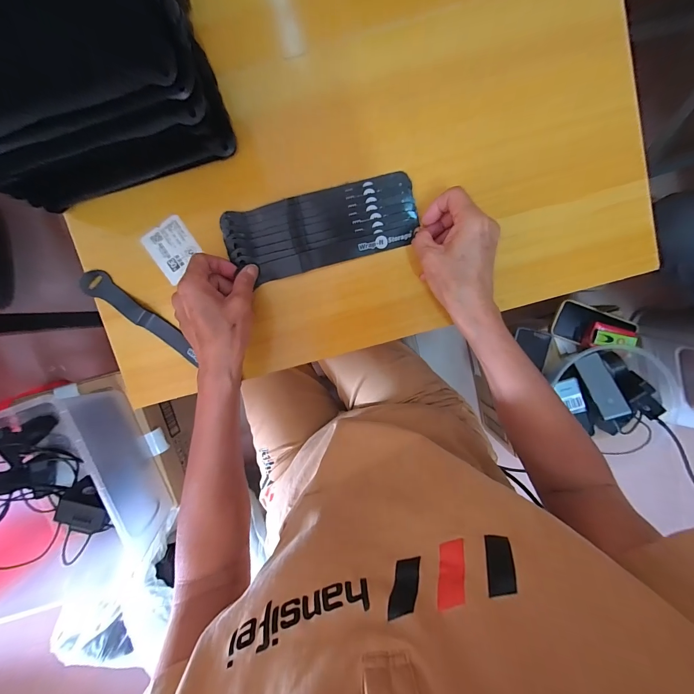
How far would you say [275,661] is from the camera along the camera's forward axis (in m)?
0.18

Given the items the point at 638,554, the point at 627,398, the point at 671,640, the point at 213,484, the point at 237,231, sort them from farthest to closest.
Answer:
the point at 627,398 > the point at 237,231 > the point at 213,484 > the point at 638,554 > the point at 671,640

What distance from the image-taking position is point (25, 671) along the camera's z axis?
128.9 cm

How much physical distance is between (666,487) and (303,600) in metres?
1.17

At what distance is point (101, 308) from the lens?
0.35 m

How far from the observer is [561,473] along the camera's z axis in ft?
0.97

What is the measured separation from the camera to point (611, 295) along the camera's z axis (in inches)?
33.99

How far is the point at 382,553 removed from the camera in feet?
0.71

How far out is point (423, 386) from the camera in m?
0.44

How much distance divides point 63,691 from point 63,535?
1.48 metres

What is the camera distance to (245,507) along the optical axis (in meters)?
0.31

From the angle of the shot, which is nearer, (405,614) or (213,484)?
(405,614)

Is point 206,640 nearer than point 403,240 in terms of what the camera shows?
Yes

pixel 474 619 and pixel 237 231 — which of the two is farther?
pixel 237 231

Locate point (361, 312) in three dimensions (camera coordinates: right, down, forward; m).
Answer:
(0.016, -0.038, 0.353)

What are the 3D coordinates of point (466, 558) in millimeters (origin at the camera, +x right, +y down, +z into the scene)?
(72, 128, 194)

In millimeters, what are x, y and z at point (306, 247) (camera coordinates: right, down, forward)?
(-42, -103, 334)

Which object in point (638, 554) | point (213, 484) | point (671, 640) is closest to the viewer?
point (671, 640)

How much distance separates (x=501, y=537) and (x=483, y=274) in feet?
0.66

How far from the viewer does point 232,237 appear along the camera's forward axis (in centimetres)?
33.4

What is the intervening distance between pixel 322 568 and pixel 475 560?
0.331 ft

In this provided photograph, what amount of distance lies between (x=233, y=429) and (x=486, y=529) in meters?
0.22

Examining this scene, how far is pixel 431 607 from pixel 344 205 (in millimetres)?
330
